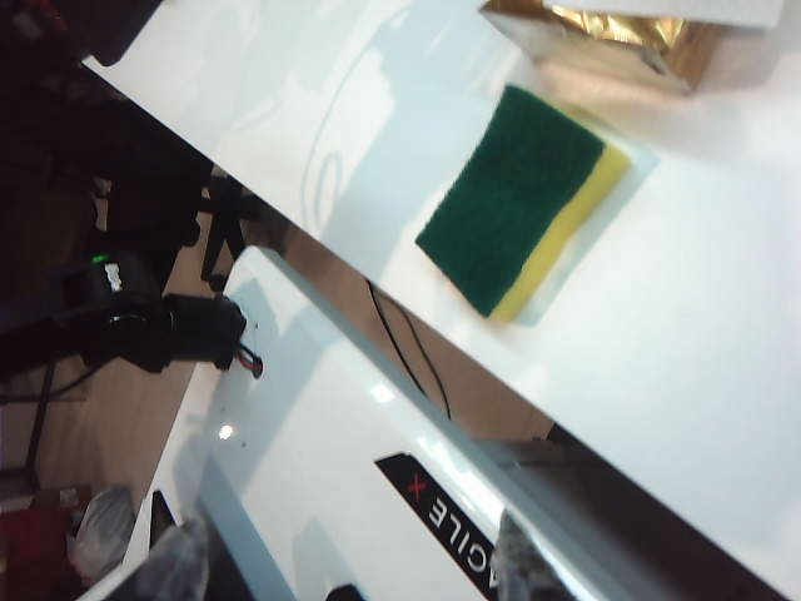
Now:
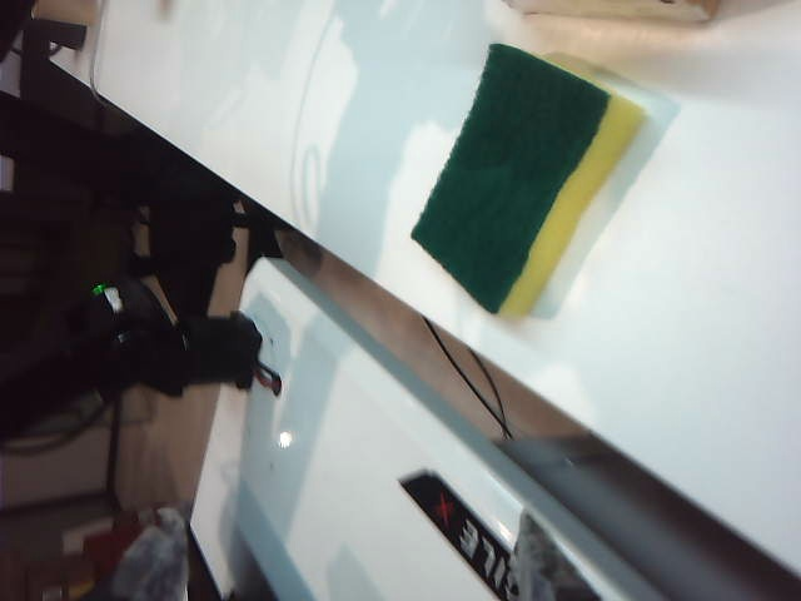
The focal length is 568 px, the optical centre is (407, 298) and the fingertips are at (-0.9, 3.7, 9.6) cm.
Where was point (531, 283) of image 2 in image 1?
[519, 294]
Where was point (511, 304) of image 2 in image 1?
[500, 311]
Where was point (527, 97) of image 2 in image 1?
[534, 134]
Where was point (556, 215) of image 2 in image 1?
[548, 238]
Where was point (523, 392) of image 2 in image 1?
[498, 390]
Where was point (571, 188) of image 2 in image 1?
[564, 216]
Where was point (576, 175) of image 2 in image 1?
[570, 206]
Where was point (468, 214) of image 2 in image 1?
[471, 229]
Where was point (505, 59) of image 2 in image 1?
[516, 99]
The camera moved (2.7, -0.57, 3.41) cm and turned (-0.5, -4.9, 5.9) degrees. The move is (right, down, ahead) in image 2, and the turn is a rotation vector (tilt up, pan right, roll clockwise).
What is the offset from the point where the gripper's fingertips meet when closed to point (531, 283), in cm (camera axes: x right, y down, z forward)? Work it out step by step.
In image 1: (519, 294)
Lens distortion: small
Corrected for the turn = (519, 294) rotated by (0.5, 4.9, -5.9) degrees = (569, 275)
Parallax in x = 569 − 531 = 38 px
Pixels from centre = 569 − 407 = 162 px
Depth = (focal length × move right − pixels from centre × move ahead) / parallax = (568 × 2.7 − 162 × 3.41) / 38 = (1533.6 − 552.42) / 38 = 981.18 / 38 = 25.8 cm
Right of the camera = (x − centre x) × depth / focal length = (531 − 407) × 25.8 / 568 = 5.6 cm
Down from the camera = (y − centre y) × depth / focal length = (283 − 298) × 25.8 / 568 = -0.7 cm
From the fingertips = (right, down, depth) − fingertips = (5.6, -0.7, 25.8) − (-0.9, 3.7, 9.6) = (6.5, -4.4, 16.2) cm
Between the fingers? no
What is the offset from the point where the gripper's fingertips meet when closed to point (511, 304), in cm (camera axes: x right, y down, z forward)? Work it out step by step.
In image 1: (500, 311)
Lens distortion: small
Corrected for the turn = (500, 311) rotated by (0.5, 4.9, -5.9) degrees = (551, 294)
Parallax in x = 551 − 511 = 40 px
Pixels from centre = 551 − 407 = 144 px
Depth = (focal length × move right − pixels from centre × move ahead) / parallax = (568 × 2.7 − 144 × 3.41) / 40 = (1533.6 − 491.04) / 40 = 1042.56 / 40 = 26.1 cm
Right of the camera = (x − centre x) × depth / focal length = (511 − 407) × 26.1 / 568 = 4.8 cm
Down from the camera = (y − centre y) × depth / focal length = (304 − 298) × 26.1 / 568 = 0.3 cm
From the fingertips = (right, down, depth) − fingertips = (4.8, 0.3, 26.1) − (-0.9, 3.7, 9.6) = (5.7, -3.4, 16.5) cm
Between the fingers? no
